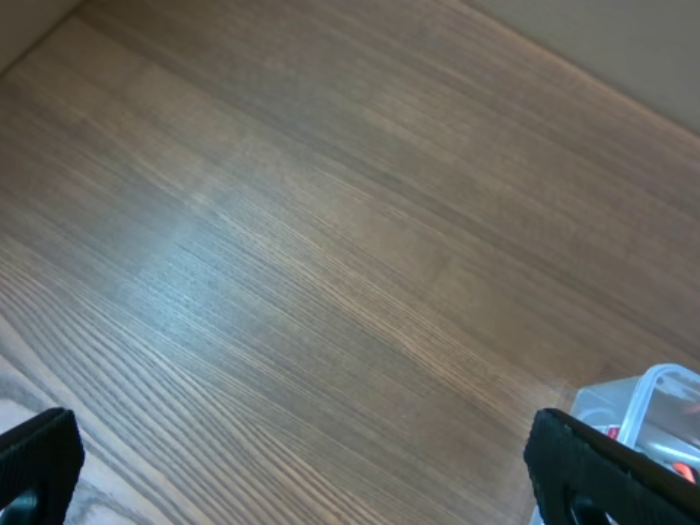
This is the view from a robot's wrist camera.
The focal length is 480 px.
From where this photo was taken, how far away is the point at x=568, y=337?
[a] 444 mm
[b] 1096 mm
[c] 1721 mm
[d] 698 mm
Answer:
[a]
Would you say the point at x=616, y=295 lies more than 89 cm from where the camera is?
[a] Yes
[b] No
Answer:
[b]
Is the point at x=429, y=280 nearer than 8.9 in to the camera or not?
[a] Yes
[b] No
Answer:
[b]
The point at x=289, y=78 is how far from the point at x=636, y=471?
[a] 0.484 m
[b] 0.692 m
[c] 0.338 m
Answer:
[a]
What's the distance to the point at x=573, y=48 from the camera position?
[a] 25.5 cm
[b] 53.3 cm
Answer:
[b]
